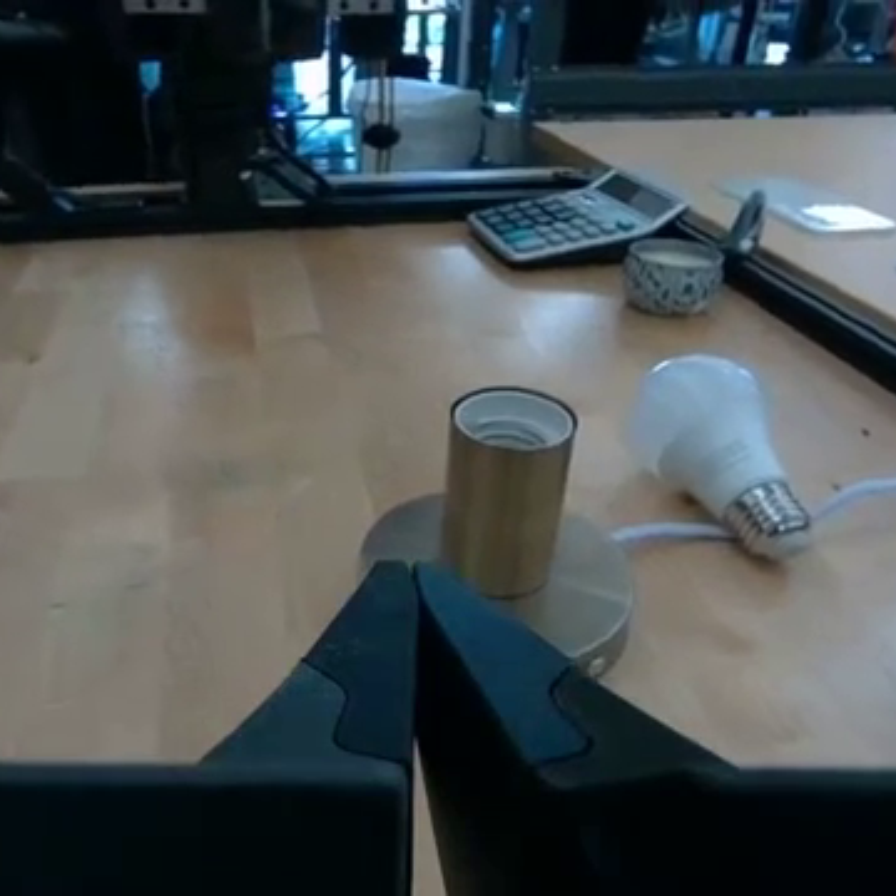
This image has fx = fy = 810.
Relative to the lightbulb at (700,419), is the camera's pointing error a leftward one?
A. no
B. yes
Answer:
B
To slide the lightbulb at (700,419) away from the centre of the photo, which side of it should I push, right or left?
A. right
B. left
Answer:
B
